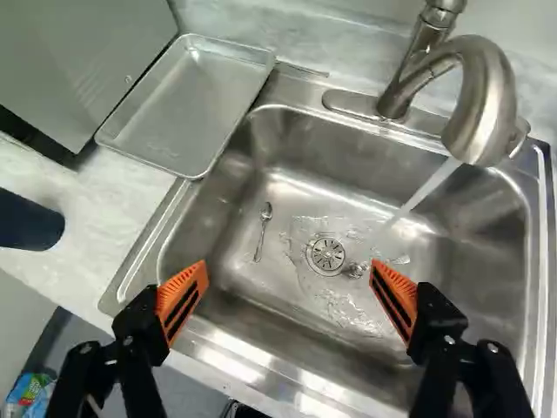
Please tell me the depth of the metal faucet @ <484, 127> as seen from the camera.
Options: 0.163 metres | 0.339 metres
0.163 metres
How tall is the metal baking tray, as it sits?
0.018 metres
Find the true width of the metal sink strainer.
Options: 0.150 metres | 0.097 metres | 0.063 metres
0.097 metres
